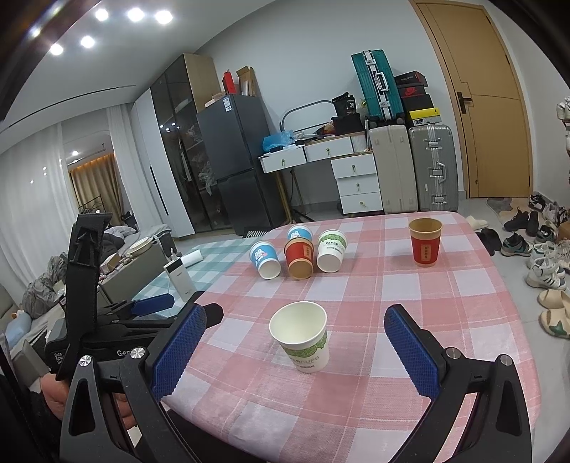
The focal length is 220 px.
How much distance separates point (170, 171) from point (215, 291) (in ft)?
8.695

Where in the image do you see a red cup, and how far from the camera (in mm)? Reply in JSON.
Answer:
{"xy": [425, 242], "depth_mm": 368}

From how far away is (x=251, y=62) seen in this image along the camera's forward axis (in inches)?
72.01

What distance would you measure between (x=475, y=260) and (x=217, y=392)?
54.8 cm

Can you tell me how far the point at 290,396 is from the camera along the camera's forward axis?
0.242 metres

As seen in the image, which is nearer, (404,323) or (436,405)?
(436,405)

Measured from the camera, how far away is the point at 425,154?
131.3 cm

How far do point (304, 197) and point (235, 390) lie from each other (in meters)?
2.310

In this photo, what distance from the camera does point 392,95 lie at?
4.097 ft

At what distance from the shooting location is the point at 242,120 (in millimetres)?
1788

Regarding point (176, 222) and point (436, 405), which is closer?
point (436, 405)

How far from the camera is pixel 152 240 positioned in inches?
45.87

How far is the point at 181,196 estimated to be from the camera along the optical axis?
260.3 cm

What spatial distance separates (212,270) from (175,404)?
0.674 metres

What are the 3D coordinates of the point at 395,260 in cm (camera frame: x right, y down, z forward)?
(22.6, 3.1, 45.4)

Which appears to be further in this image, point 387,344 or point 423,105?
point 423,105

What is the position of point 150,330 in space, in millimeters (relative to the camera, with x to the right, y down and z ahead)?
(-99, 58, 119)

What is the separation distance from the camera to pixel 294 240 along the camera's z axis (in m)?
0.527
